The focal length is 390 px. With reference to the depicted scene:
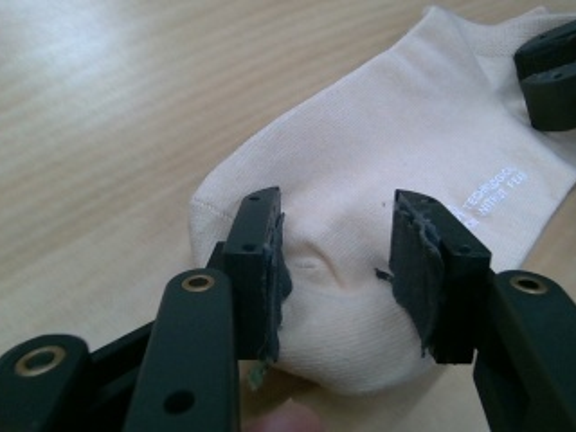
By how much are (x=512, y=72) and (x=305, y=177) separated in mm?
116

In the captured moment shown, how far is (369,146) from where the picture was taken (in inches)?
5.03

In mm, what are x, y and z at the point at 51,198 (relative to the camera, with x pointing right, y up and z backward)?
(-68, 5, -114)

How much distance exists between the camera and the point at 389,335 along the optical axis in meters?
0.091

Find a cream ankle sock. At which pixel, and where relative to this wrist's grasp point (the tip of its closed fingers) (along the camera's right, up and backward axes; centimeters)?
(386, 153), offset (2.0, 2.8, -1.5)

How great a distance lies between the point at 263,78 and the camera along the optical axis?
0.152 meters

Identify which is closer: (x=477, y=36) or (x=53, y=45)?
(x=53, y=45)

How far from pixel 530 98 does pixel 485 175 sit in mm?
44

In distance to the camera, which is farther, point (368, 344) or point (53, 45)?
point (53, 45)

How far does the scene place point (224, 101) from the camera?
14.3 centimetres

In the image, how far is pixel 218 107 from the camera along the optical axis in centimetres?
14.1

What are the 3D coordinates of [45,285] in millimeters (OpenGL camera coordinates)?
(-63, -18, -102)

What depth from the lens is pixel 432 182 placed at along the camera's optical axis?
0.406 ft

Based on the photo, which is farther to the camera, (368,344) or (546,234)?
(546,234)

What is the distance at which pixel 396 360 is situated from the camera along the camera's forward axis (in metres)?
0.090

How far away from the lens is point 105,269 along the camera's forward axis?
0.349ft

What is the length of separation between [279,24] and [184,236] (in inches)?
4.36

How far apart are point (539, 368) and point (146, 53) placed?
6.11 inches
